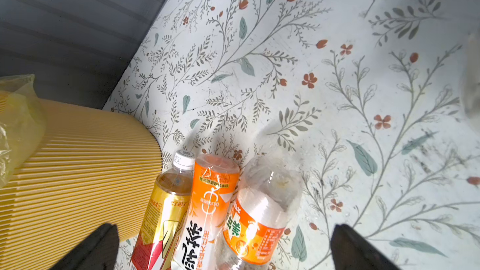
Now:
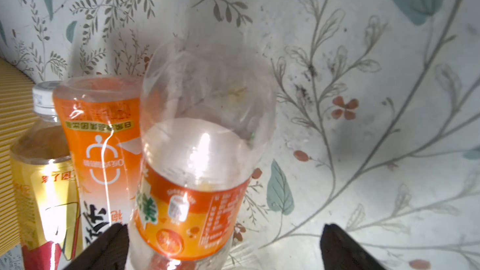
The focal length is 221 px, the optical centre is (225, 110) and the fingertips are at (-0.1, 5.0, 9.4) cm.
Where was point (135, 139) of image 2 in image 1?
[227, 194]
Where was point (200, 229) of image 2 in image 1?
[258, 245]
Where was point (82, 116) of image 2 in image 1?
[208, 176]
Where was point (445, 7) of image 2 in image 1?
[378, 172]
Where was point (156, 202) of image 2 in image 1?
[240, 226]
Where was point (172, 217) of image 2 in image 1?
[247, 235]
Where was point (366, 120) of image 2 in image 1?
[346, 214]
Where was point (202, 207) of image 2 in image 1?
[262, 233]
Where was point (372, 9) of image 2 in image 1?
[349, 163]
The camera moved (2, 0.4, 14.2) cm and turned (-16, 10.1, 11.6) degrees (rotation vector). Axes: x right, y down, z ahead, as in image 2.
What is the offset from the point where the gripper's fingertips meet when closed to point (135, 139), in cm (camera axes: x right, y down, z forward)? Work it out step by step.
Same point in image 1: (227, 194)
Lens distortion: small
With the camera's turn undone = (227, 194) rotated by (16, -10.1, -11.6) degrees = (199, 131)
Parallax in x = 199 − 135 = 64 px
Pixels from centre = 199 − 225 = -26 px
Depth = (focal length × move right − pixels from centre × move ahead) ÷ parallax = (221 × 2 − (-26) × 14.2) ÷ 64 = (442 − (-369.2)) ÷ 64 = 811.2 ÷ 64 = 12.7 cm
Right of the camera = (x − centre x) × depth ÷ focal length = (135 − 225) × 12.7 ÷ 221 = -5.2 cm
Down from the camera = (y − centre y) × depth ÷ focal length = (139 − 110) × 12.7 ÷ 221 = 1.7 cm
Offset = (right, down, depth) − fingertips = (-5.2, 1.7, 12.7) − (-0.1, 5.0, 9.4) = (-5.1, -3.3, 3.3) cm
Between the fingers? no
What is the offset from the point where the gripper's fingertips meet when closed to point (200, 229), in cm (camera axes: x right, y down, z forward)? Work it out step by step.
Same point in image 1: (258, 245)
Lens distortion: small, but non-square pixels can throw off triangulation
Depth ≈ 9.9 cm
Right of the camera ≈ -1.1 cm
Down from the camera ≈ 5.0 cm
Offset = (right, down, depth) − fingertips = (-1.1, 5.0, 9.9) − (-0.1, 5.0, 9.4) = (-1.0, 0.0, 0.5) cm
Between the fingers? yes
